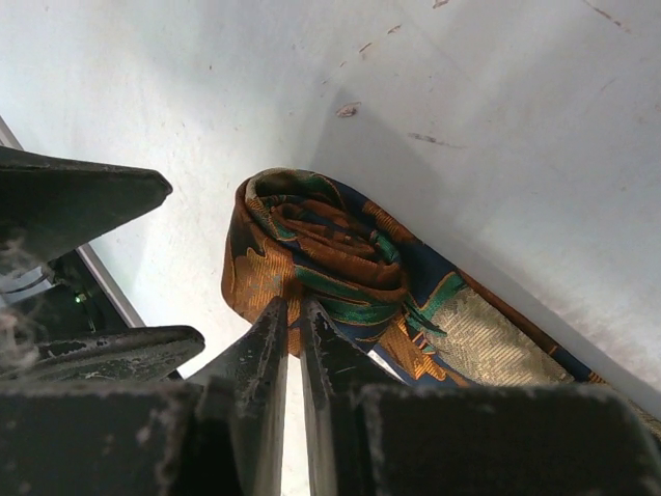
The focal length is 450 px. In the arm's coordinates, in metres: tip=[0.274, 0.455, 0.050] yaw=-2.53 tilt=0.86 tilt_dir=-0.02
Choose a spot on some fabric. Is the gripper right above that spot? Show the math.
Fabric: pixel (317, 243)
Going straight down, the gripper lands at: (292, 303)
Offset right in the image ≈ 0.006 m
Offset up in the image ≈ 0.022 m
Image right, in the arm's axes = (cos(yaw), sin(yaw)) = (cos(-2.53), sin(-2.53)) = (-0.819, -0.574)
Image up, in the arm's axes = (-sin(yaw), cos(yaw)) = (0.574, -0.819)
Move = offset right · image right + offset up · image up = 0.006 · (-0.819, -0.574) + 0.022 · (0.574, -0.819) = (0.008, -0.021) m
New position = tip + move = (0.274, 0.455) + (0.008, -0.021) = (0.282, 0.434) m
Length of the move = √(0.008² + (-0.021)²) = 0.022 m
Lined up (within 0.02 m)? 0.022 ≥ 0.02, so no
